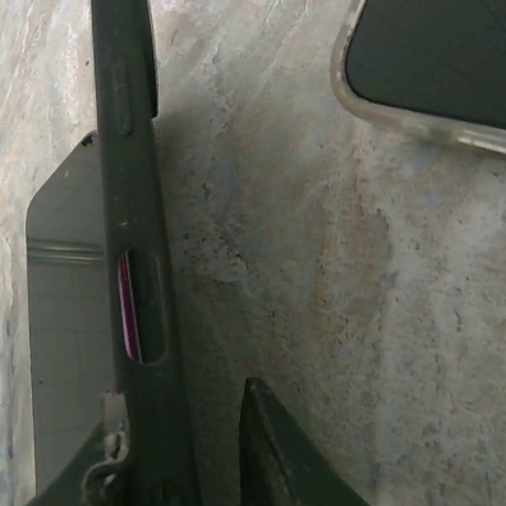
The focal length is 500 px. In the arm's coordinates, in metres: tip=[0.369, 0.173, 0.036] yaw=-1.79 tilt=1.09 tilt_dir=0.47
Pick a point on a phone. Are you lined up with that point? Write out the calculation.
Phone: pixel (461, 44)
Spot straight below the gripper: (290, 401)
Error right in the picture ≈ 0.050 m
Error up in the picture ≈ 0.059 m
Picture right, in the arm's axes = (cos(yaw), sin(yaw)) = (cos(-1.79), sin(-1.79)) = (-0.217, -0.976)
Picture up, in the arm's axes = (-sin(yaw), cos(yaw)) = (0.976, -0.217)
Move = error right × picture right + error up × picture up = 0.050 × (-0.217, -0.976) + 0.059 × (0.976, -0.217) = (0.047, -0.062) m
Goal = tip + move = (0.369, 0.173) + (0.047, -0.062) = (0.416, 0.111) m
Distance to move = √(0.047² + (-0.062)²) = 0.078 m
Lined up (within 0.02 m)? 0.078 ≥ 0.02, so no
